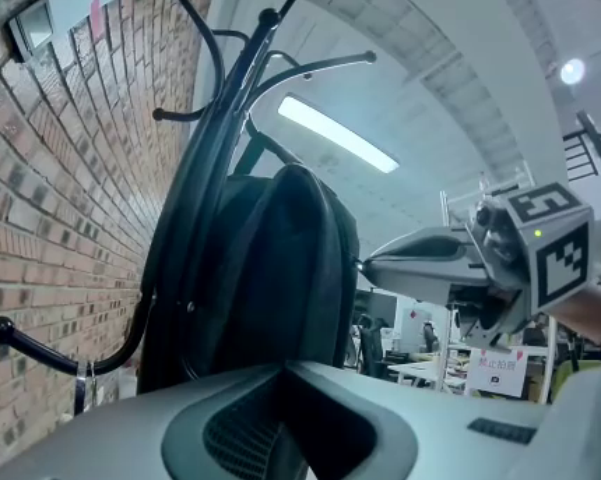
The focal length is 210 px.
Tell me the distance from the camera to the surface at [397, 330]. In cm, please. Digits only.
391.4
Which is farther from the spot the photo was taken from, the surface at [215, 115] or the surface at [259, 278]?
surface at [215, 115]
From where this photo was taken, how far away is the surface at [176, 134] in cm? Digits only.
125.7
Find the distance between the surface at [214, 189] and the camera. In cm, please. Digits only.
21.1
The surface at [333, 292] or the surface at [112, 263], farther from camera?
surface at [112, 263]
Estimate how far the surface at [112, 263] lies from the surface at [259, 278] in the physical scene. In cm, please. Digits only.
102.5
